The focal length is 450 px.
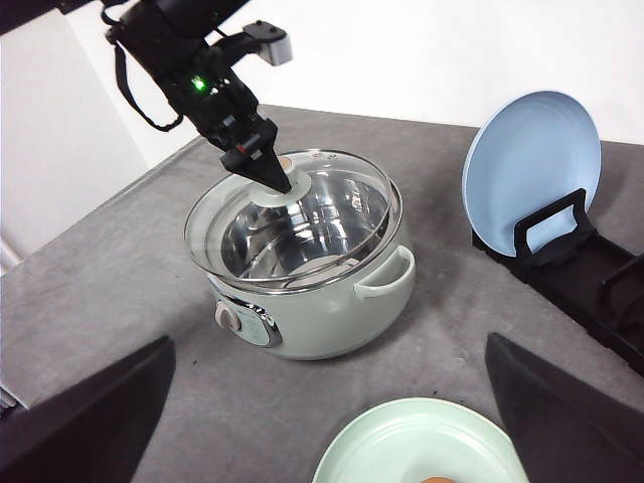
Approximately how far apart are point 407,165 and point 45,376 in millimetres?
636

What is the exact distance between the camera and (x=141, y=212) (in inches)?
34.27

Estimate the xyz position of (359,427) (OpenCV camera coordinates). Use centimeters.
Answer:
(2.9, 18.4, 45.0)

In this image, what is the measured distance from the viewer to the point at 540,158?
1.878ft

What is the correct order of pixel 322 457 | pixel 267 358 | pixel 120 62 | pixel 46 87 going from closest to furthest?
pixel 120 62
pixel 322 457
pixel 267 358
pixel 46 87

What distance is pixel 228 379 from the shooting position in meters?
0.55

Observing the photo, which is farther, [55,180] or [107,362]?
[55,180]

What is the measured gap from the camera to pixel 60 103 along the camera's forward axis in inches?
53.37

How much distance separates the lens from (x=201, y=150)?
3.332 ft

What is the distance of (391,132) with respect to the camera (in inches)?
35.57

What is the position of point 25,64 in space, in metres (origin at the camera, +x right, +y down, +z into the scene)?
(-0.834, -0.479, 1.245)

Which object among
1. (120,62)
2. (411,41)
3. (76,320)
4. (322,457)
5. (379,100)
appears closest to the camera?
(120,62)

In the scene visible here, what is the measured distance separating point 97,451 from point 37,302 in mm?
777

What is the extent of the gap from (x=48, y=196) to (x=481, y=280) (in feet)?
4.44

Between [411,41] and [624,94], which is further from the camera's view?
[411,41]

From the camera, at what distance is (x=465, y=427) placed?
434 millimetres

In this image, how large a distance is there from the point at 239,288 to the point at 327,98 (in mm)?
667

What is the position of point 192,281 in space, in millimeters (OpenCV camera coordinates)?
(-210, 63, 694)

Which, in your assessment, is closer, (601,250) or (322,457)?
(322,457)

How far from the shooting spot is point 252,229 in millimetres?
583

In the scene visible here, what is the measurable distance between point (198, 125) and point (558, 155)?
43.7 cm

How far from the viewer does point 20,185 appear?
1330 millimetres

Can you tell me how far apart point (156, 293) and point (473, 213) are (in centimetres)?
47.1
